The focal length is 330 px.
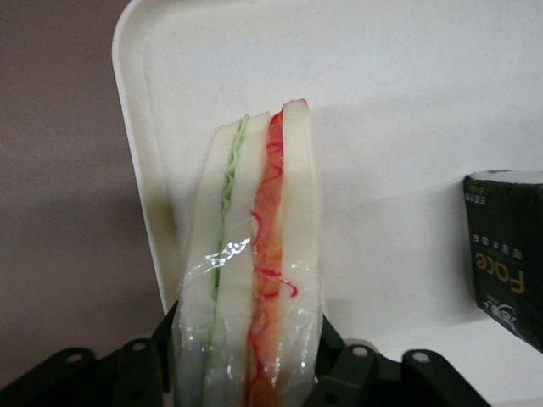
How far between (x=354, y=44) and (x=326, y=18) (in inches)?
0.75

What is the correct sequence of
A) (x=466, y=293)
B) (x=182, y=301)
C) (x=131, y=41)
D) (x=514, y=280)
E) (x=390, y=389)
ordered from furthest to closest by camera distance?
1. (x=466, y=293)
2. (x=131, y=41)
3. (x=514, y=280)
4. (x=182, y=301)
5. (x=390, y=389)

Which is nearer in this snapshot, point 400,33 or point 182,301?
point 182,301

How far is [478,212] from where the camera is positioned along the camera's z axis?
16.0 centimetres

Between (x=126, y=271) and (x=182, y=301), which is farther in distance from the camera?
(x=126, y=271)

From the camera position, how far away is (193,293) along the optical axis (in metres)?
0.12

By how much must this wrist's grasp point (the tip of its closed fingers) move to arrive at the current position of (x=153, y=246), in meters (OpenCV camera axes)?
(-0.052, -0.032, 0.011)

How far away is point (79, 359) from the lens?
10.4 centimetres

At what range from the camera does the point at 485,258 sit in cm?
15.9

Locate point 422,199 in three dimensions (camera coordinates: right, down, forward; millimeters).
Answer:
(79, -4, 176)

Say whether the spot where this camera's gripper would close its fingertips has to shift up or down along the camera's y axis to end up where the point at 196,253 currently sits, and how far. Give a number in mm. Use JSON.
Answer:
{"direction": "up", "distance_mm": 35}

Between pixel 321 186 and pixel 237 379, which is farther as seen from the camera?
pixel 321 186

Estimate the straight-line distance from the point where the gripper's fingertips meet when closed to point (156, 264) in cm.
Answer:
5.7

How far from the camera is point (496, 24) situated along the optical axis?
0.16 meters

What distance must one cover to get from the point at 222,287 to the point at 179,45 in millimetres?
125

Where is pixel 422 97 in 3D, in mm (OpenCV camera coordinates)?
(76, -57, 168)

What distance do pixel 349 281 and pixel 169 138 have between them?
0.409 ft

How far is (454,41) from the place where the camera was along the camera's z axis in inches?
6.45

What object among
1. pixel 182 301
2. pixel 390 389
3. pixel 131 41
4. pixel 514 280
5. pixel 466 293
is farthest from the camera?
pixel 466 293

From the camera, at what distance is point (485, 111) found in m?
0.17

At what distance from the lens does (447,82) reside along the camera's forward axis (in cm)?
16.7

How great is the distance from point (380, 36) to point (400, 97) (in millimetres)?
32

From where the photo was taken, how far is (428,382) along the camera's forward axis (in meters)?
0.09

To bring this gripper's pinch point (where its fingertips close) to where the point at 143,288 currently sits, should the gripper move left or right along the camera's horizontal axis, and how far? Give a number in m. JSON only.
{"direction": "left", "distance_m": 0.062}

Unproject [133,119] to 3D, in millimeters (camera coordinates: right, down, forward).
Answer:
(-71, -45, 167)

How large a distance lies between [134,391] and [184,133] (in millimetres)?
125

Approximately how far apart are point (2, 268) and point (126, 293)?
0.237ft
